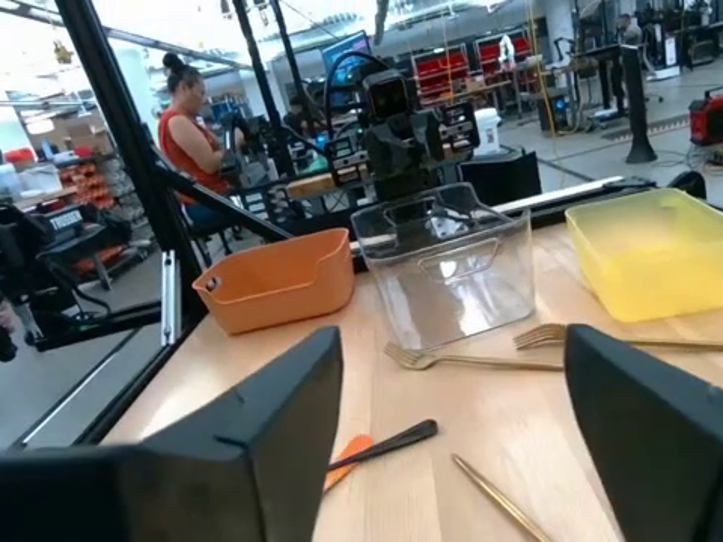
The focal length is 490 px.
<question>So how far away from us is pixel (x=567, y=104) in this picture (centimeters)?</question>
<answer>495.7 cm from the camera.</answer>
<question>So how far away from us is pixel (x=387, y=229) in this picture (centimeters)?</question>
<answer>59.4 cm from the camera.</answer>
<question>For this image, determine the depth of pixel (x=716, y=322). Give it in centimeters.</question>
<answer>Approximately 38.3 cm.</answer>
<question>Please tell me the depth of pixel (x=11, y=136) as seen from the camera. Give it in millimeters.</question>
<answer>Close to 4400 mm.</answer>
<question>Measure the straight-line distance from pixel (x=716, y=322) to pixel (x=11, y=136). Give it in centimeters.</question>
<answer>~531.2 cm</answer>
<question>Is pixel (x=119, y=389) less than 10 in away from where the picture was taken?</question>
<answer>Nope.</answer>
